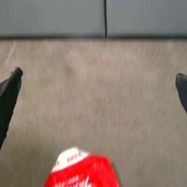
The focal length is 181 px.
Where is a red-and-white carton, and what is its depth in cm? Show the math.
Location: (82, 175)
Edge pixels: (50, 172), (115, 172)
Apparent span = 115 − 50 = 65 px
Actual span ≈ 13.5 cm
Depth = focal length × actual span / apparent span = 181 × 13.5 / 65 = 37.6 cm
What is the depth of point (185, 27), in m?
0.590
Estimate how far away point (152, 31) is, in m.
0.619
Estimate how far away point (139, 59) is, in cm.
59.0
